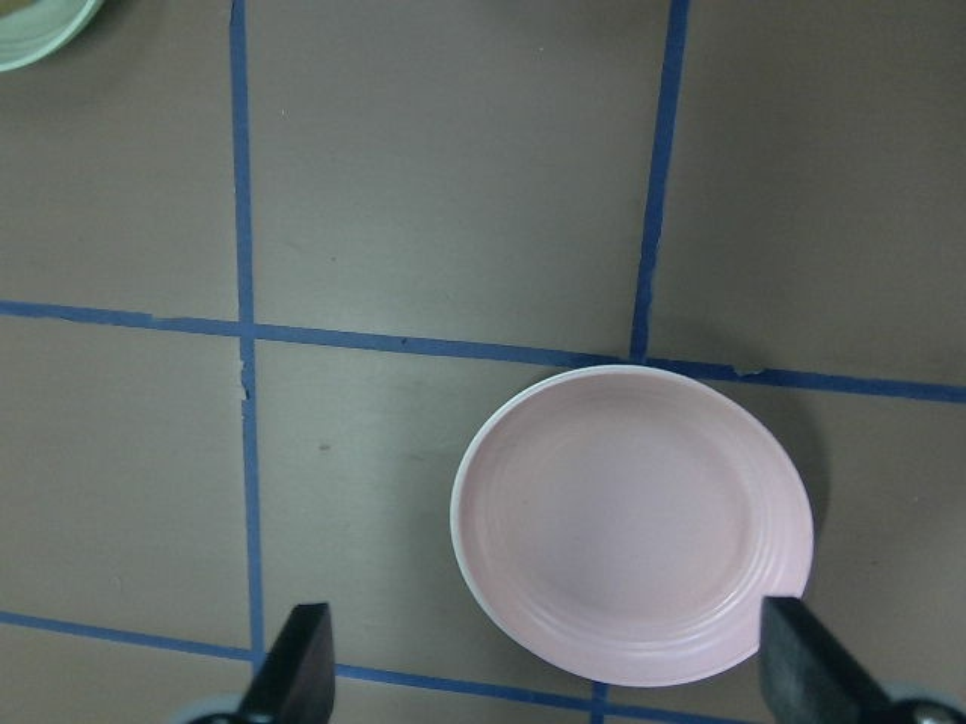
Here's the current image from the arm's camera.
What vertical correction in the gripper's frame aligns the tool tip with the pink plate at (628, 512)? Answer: down by 6.4 cm
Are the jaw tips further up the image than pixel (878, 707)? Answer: yes
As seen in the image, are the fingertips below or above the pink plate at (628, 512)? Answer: below
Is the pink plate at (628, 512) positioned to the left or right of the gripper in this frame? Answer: right
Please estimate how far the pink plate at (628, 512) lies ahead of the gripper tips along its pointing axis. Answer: about 26.8 cm
